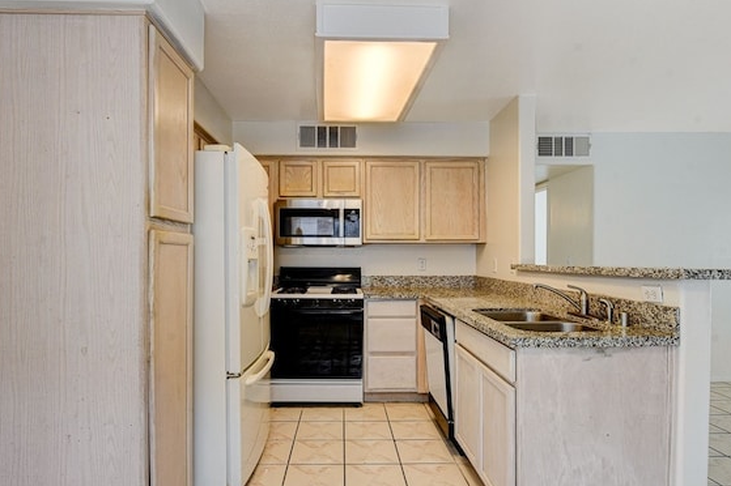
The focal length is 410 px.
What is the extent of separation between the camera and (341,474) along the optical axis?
7.63 ft

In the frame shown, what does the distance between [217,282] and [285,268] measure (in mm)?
2035

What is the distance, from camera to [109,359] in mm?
1492

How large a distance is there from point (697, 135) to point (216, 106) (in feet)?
15.0

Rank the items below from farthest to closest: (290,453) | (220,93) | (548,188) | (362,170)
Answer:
1. (548,188)
2. (362,170)
3. (220,93)
4. (290,453)

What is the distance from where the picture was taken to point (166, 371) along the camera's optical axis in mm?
1671

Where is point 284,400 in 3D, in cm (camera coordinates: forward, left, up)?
(335, 67, -129)

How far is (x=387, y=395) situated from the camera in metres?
3.52

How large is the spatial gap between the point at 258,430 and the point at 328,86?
2118 mm

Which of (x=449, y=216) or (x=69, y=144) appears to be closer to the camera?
(x=69, y=144)

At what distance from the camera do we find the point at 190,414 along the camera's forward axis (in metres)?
1.90

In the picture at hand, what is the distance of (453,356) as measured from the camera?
2595 mm

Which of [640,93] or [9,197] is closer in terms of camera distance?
[9,197]

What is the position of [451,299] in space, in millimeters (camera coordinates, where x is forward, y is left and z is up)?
(3064, -632, -420)

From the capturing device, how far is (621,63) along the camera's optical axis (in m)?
2.74

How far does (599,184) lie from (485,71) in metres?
2.15

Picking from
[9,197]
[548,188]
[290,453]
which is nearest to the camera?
[9,197]

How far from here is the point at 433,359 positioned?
2.93 metres

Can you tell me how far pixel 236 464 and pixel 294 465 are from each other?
0.48 metres

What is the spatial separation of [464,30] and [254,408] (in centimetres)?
238

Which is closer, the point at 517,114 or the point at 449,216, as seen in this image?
the point at 517,114

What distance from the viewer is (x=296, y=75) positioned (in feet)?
9.18

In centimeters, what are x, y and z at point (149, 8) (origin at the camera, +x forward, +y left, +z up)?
(153, 80, 87)
